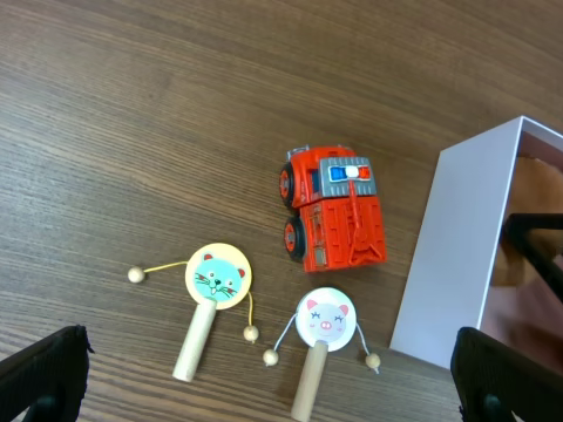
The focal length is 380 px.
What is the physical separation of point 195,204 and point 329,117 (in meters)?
0.143

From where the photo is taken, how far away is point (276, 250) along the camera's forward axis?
1.025 ft

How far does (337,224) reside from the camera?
256 mm

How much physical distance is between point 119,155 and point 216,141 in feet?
0.252

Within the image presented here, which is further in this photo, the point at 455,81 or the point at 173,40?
the point at 455,81

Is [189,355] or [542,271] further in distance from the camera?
[189,355]

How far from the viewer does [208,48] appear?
0.325 metres

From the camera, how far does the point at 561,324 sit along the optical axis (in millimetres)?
375

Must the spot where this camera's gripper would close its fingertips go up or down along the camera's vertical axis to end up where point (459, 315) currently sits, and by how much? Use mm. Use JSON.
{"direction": "down", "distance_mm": 38}

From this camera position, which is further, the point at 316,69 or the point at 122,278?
the point at 316,69

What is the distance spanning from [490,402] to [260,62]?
313 millimetres

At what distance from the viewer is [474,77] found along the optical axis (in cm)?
39.6

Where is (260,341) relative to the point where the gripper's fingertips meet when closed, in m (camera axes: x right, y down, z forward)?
(-0.013, 0.069, 0.203)

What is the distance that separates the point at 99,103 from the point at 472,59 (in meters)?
0.366

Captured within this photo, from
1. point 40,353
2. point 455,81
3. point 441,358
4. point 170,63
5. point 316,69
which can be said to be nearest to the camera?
point 40,353

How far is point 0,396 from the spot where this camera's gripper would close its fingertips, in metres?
0.055

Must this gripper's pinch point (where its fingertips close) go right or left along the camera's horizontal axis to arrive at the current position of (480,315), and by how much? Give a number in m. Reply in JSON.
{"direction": "right", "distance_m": 0.130}

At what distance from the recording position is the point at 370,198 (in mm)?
266

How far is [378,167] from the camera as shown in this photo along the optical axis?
350mm

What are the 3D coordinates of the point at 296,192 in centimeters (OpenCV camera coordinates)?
(1.1, -1.4, 28.9)

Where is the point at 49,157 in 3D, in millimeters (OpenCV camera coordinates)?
(-173, -40, 279)

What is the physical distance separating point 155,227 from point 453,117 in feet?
0.989

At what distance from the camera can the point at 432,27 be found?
0.392m

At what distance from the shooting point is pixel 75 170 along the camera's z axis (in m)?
0.282

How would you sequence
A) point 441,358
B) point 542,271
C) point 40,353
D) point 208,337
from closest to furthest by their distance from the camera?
point 40,353, point 542,271, point 441,358, point 208,337

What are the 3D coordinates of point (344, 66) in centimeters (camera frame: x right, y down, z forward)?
(5.9, -13.6, 35.8)

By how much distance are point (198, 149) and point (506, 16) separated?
0.372 metres
